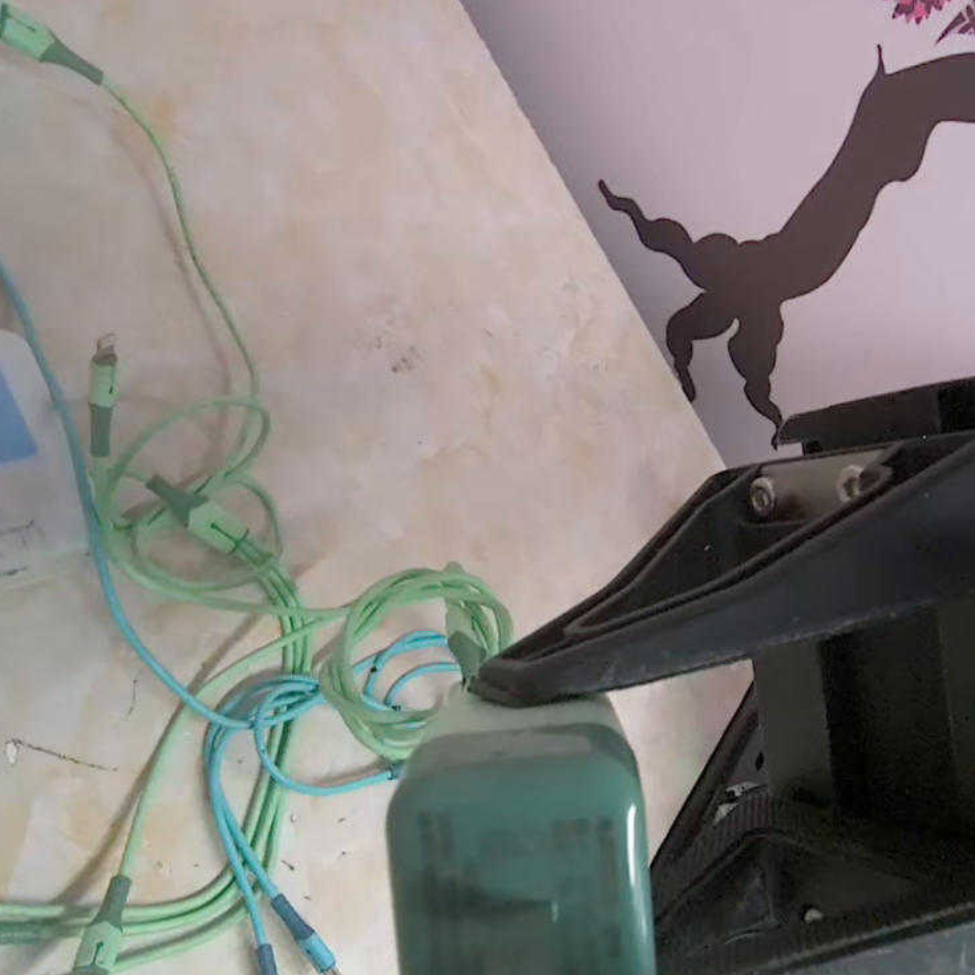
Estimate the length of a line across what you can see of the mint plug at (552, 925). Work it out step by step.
Real span ≈ 2.6 cm
Edges: (398, 940), (651, 917)
Span in pixels = √((651 - 398)² + (940 - 917)²) = 254 px
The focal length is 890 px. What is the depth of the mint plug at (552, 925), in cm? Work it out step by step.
Depth = focal length · real span / span in pixels = 890 · 2.6 / 254 = 9.1 cm
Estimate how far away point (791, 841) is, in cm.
17.0
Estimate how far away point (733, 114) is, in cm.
70.5
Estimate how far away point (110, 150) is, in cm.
39.6
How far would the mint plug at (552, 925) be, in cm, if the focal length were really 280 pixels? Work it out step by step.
Depth = focal length · real span / span in pixels = 280 · 2.6 / 254 = 2.9 cm
